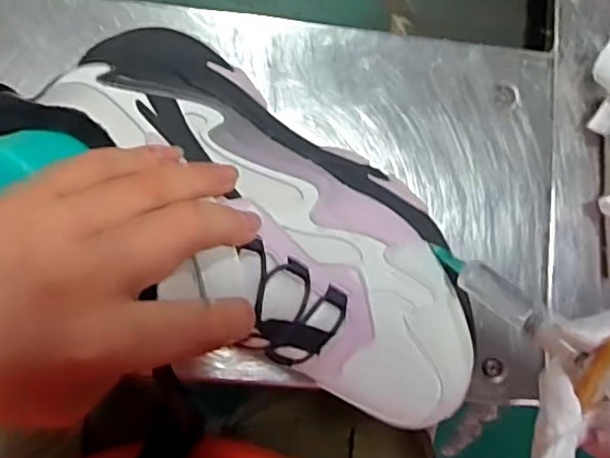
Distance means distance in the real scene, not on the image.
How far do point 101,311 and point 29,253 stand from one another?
31 mm

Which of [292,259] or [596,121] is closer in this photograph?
[292,259]

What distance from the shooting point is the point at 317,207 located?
1.025ft

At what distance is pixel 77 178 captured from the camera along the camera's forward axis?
0.223 m

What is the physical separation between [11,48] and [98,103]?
150 mm

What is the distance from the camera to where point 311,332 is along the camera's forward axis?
30.9 centimetres

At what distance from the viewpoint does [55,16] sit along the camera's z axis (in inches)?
15.00

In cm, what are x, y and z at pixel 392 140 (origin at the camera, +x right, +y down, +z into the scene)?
(5.7, -5.8, 42.0)

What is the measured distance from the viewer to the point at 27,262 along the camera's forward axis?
0.673ft

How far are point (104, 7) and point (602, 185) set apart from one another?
1.154 feet

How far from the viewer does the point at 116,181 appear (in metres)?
0.230

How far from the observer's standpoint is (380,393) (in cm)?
33.8

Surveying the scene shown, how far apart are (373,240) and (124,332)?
148mm

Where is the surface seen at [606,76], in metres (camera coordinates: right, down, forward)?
(0.192, -0.098, 0.422)

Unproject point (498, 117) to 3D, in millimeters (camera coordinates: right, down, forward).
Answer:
(130, -75, 440)

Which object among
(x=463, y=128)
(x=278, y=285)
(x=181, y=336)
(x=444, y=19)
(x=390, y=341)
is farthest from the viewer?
(x=444, y=19)

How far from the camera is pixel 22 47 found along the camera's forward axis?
0.378 m

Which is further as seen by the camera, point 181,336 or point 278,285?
point 278,285

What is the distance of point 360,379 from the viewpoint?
335 millimetres

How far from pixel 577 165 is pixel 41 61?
362 millimetres

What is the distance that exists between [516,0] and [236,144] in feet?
0.987

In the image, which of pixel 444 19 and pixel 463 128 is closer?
pixel 463 128

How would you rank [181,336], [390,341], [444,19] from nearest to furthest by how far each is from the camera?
[181,336], [390,341], [444,19]
